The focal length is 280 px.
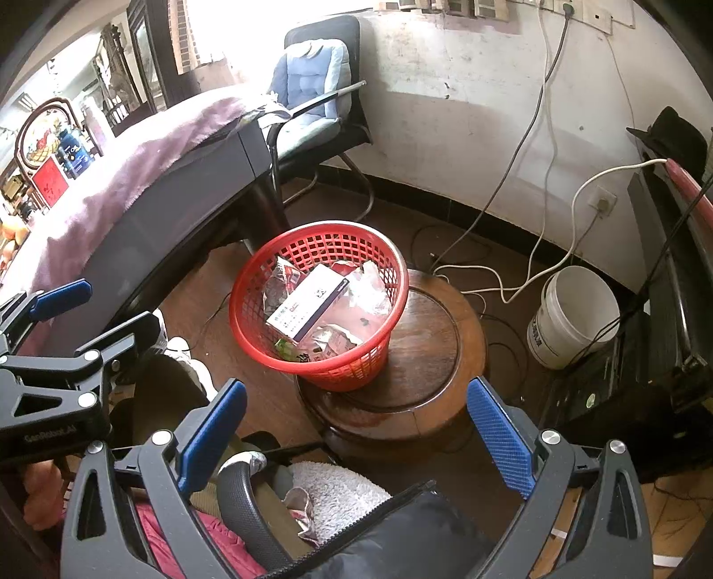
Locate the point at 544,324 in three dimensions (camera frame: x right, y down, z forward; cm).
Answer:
(53.4, 6.0, 65.5)

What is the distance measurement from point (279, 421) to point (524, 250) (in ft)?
3.603

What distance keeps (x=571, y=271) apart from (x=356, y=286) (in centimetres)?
68.1

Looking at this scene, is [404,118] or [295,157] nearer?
[295,157]

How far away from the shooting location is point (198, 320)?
1007 mm

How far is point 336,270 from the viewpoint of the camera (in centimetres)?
36.5

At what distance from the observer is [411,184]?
3.570 feet

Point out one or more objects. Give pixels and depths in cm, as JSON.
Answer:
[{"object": "white carton", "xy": [308, 307], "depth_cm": 30.0}, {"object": "red basket", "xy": [250, 285], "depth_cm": 33.2}, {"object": "round wooden stool", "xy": [428, 356], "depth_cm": 41.8}]

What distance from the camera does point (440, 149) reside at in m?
0.874

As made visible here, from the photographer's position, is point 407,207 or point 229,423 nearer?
point 229,423

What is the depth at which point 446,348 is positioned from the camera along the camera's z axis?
1.385ft

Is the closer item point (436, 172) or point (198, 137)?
point (198, 137)

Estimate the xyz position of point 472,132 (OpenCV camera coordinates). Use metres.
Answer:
(0.386, -0.580, 0.742)

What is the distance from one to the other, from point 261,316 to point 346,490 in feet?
0.761

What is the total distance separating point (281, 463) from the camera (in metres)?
0.306

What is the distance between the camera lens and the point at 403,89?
29.32 inches

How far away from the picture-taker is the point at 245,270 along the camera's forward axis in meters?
0.327

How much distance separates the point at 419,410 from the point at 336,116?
84.8cm
